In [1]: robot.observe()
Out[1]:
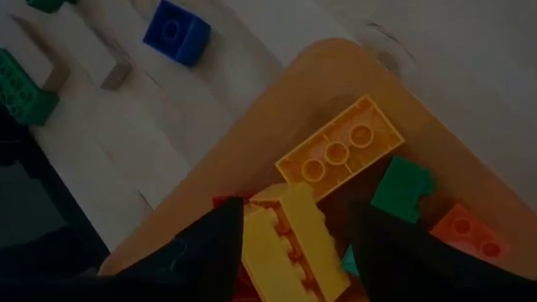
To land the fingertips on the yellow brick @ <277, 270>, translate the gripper 6 millimeters to the left, 53 millimeters down and 32 millimeters forward.
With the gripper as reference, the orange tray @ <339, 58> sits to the right.
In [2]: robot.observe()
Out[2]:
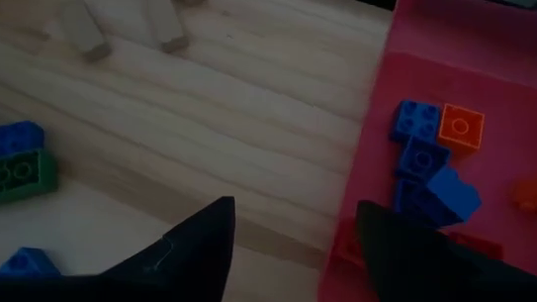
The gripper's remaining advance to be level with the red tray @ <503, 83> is 204 millimeters.
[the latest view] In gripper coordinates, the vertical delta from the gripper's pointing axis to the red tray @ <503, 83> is 13 millimeters up.
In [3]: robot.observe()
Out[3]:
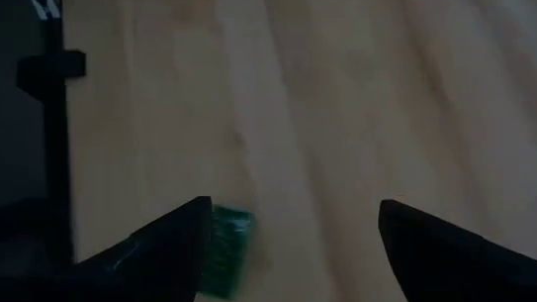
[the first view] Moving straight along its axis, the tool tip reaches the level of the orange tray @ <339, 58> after 109 millimeters.
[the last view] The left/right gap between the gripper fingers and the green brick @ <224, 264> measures 42 millimeters to the left.
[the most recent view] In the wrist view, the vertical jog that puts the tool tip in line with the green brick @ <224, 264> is 100 millimeters down.
